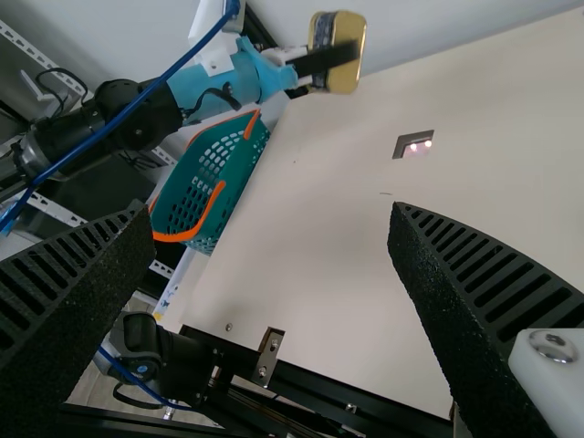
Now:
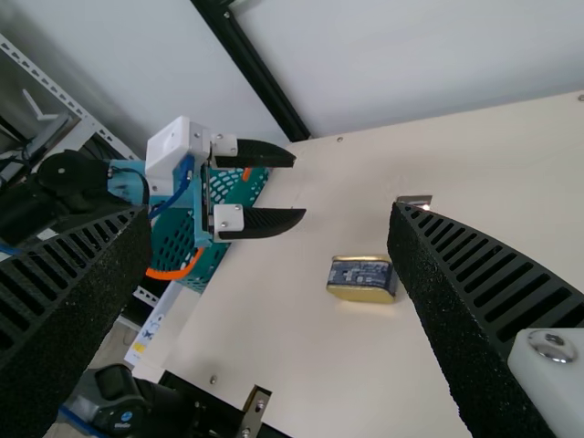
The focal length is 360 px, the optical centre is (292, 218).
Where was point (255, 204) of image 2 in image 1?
[257, 165]
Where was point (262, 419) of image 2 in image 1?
[277, 356]
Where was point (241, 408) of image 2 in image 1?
[256, 349]
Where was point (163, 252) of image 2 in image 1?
[172, 218]
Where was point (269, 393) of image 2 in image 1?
[282, 333]
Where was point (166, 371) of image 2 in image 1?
[184, 325]
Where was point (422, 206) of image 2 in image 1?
[424, 142]
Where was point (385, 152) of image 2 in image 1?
[385, 96]
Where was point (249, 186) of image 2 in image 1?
[251, 144]
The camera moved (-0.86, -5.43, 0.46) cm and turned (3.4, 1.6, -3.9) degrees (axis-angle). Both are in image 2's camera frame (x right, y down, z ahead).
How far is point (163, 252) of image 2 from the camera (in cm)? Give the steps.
Match in image 1: (172, 218)
Lens distortion: small
With the camera's turn undone = (172, 218) rotated by (-3.4, -1.6, 3.9) degrees = (160, 231)
Shift in y = 231 − 252 = -21 px
Pixels from centre = 231 − 218 = 13 px
Depth = (focal length × move down − pixels from centre × move ahead) / shift = (360 × (-5.43) − 13 × 0.46) / (-21) = (-1954.8 − 5.98) / (-21) = -1960.78 / (-21) = 93.4 cm
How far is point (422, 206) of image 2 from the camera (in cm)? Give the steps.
Match in image 1: (424, 142)
Lens distortion: small
With the camera's turn undone = (424, 142) rotated by (-3.4, -1.6, 3.9) degrees = (416, 173)
Shift in y = 173 − 206 = -33 px
Pixels from centre = 173 − 218 = -45 px
Depth = (focal length × move down − pixels from centre × move ahead) / shift = (360 × (-5.43) − (-45) × 0.46) / (-33) = (-1954.8 − (-20.7)) / (-33) = -1934.1 / (-33) = 58.6 cm
